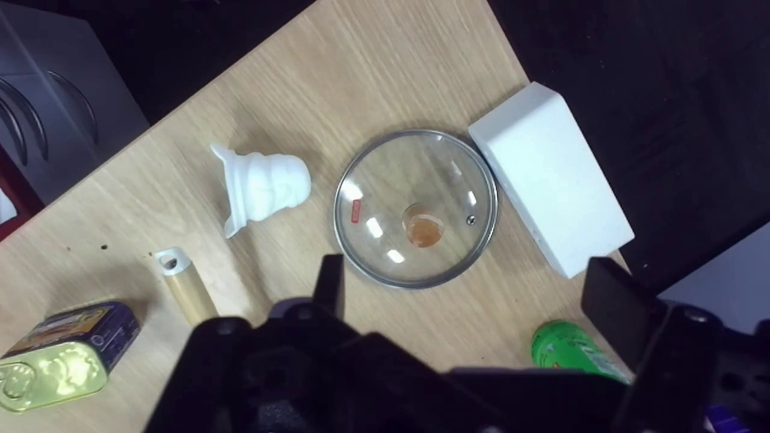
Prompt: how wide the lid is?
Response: ~0.174 m

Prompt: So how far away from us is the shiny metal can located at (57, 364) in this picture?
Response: ~0.387 m

